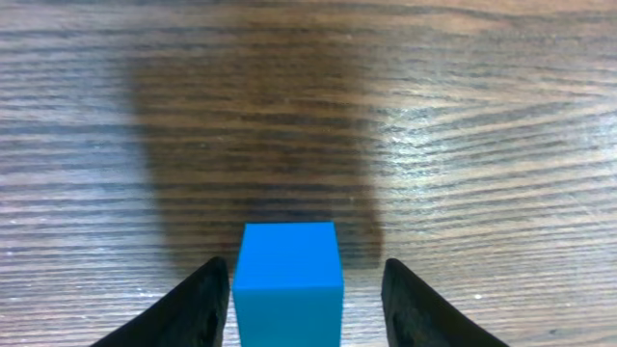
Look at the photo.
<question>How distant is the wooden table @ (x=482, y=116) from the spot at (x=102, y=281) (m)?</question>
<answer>0.125 m</answer>
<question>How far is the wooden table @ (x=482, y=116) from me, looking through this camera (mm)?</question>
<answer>83 mm</answer>
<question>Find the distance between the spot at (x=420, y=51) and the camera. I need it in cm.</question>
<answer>7.5 cm</answer>
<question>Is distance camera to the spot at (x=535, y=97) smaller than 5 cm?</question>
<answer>nope</answer>
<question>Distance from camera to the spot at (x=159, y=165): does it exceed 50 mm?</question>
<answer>yep</answer>
